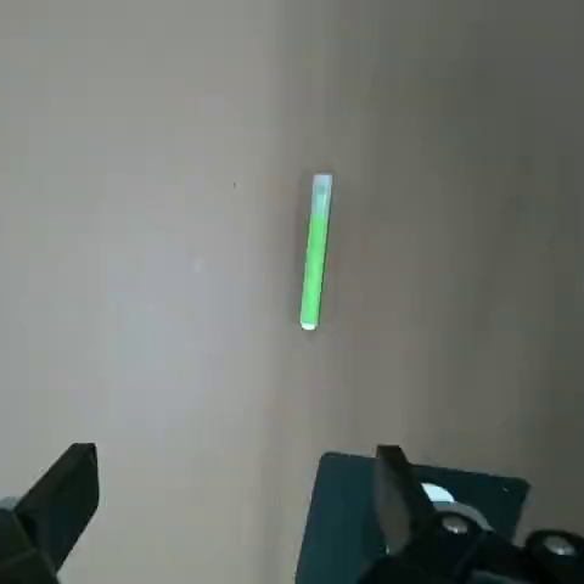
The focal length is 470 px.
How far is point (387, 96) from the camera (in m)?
0.38
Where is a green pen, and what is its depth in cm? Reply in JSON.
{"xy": [316, 253], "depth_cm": 40.3}
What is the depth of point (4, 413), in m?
0.45
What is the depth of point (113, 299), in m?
0.42
